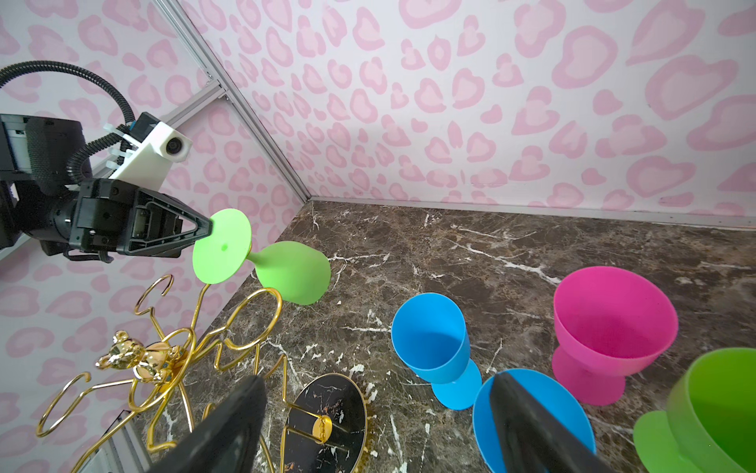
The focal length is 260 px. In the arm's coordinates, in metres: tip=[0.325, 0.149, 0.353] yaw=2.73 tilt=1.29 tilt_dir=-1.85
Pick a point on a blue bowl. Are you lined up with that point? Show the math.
Blue bowl: at (549, 393)
Where the gripper would land if lowered straight down: below the picture
Gap right in the picture ~ 0.079 m
Gap up in the picture ~ 0.040 m
Picture right, in the arm's axes = (cos(yaw), sin(yaw)) = (cos(2.73), sin(2.73)) = (-0.916, 0.400)
Picture up, in the arm's axes = (-sin(yaw), cos(yaw)) = (-0.400, -0.916)
Move = gap right * picture right + gap up * picture up = 0.079 * (-0.916, 0.400) + 0.040 * (-0.400, -0.916) = (-0.088, -0.005) m
New position = tip + move = (0.325, 0.149) + (-0.088, -0.005) = (0.237, 0.144) m
Length of the move = sqrt((-0.088)**2 + (-0.005)**2) = 0.088 m
Lined up (within 0.02 m)? 0.088 >= 0.02, so no
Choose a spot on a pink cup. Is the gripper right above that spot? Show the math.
Pink cup: at (615, 316)
Where the gripper would land if lowered straight down: below the picture
Gap right in the picture ~ 0.172 m
Gap up in the picture ~ 0.110 m
Picture right, in the arm's axes = (cos(yaw), sin(yaw)) = (cos(2.73), sin(2.73)) = (-0.916, 0.400)
Picture up, in the arm's axes = (-sin(yaw), cos(yaw)) = (-0.400, -0.916)
Move = gap right * picture right + gap up * picture up = 0.172 * (-0.916, 0.400) + 0.110 * (-0.400, -0.916) = (-0.202, -0.032) m
New position = tip + move = (0.325, 0.149) + (-0.202, -0.032) = (0.123, 0.117) m
Length of the move = sqrt((-0.202)**2 + (-0.032)**2) = 0.205 m
Lined up (within 0.02 m)? 0.205 >= 0.02, so no
